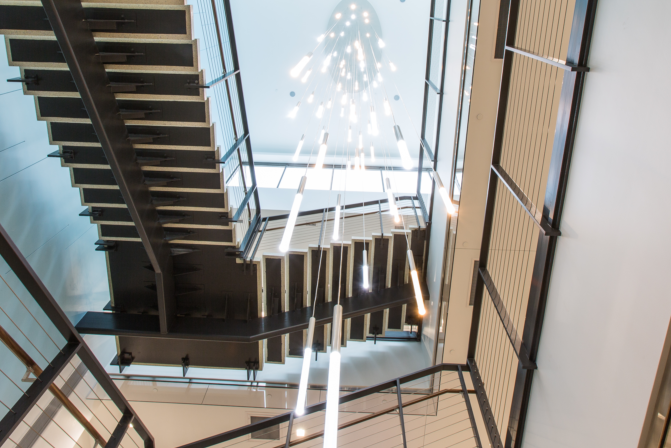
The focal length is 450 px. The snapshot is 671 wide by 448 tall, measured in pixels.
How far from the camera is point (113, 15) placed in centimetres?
351

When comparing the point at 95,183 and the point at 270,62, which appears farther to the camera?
the point at 270,62

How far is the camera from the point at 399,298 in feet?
17.9

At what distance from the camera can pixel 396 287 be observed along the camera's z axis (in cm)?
575

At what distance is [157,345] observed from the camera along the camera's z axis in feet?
18.9

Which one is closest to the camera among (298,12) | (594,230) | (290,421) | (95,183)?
(594,230)

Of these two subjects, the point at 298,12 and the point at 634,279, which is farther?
the point at 298,12

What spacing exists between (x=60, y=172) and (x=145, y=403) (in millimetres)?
2985

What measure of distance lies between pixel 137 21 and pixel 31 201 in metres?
2.44

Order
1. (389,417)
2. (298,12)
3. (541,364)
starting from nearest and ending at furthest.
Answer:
(541,364) → (389,417) → (298,12)

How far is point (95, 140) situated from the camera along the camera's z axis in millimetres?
4085

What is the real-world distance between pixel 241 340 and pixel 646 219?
14.6 ft

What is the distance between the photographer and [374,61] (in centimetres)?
697

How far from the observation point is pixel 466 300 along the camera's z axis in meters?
4.57

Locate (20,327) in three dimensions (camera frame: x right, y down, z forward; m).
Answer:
(-3.22, 1.06, 4.68)

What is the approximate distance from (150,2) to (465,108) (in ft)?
8.80

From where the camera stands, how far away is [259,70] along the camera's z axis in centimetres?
745

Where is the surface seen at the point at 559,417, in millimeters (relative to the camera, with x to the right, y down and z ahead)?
(1207, 1043, 2357)

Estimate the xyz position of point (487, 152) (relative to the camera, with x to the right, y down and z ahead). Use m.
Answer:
(1.38, -0.65, 4.05)

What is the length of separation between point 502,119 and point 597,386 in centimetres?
237

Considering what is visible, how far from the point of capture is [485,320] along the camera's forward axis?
4.03 m

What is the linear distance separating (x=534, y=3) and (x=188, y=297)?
4652mm
